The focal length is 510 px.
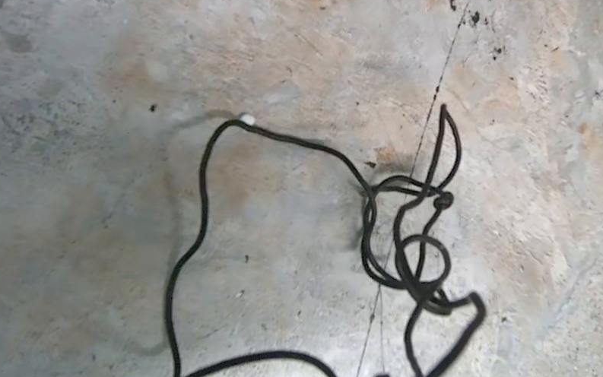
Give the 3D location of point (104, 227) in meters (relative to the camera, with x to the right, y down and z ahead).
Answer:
(-0.052, 0.009, 0.156)

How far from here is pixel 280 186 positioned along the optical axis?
0.551ft

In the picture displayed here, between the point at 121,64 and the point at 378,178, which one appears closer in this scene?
the point at 121,64

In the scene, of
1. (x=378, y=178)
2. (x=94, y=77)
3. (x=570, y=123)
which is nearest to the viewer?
(x=94, y=77)

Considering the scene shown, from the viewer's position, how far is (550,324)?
0.640ft

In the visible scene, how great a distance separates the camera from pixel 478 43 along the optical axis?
0.611 ft

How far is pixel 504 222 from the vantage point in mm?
190

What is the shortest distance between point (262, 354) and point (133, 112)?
77 mm

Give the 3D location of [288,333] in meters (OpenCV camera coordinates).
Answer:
(-0.002, 0.040, 0.169)

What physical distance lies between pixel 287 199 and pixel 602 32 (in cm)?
15.6

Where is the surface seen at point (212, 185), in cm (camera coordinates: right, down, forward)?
(-2.5, -0.2, 16.3)

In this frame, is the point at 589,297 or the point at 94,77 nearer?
the point at 94,77

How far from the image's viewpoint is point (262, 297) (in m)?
0.167

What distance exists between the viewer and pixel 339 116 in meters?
0.172

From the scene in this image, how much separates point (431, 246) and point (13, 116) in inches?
5.15

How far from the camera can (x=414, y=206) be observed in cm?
18.0

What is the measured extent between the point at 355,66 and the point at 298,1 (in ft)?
0.092

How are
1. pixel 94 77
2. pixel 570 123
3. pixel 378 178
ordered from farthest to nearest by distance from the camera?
1. pixel 570 123
2. pixel 378 178
3. pixel 94 77

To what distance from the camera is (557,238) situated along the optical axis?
196 mm

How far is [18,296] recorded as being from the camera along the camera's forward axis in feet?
0.497

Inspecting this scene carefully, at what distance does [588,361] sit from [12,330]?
0.642 ft

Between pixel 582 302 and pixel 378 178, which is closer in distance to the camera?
pixel 378 178

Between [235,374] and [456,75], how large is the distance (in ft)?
0.389
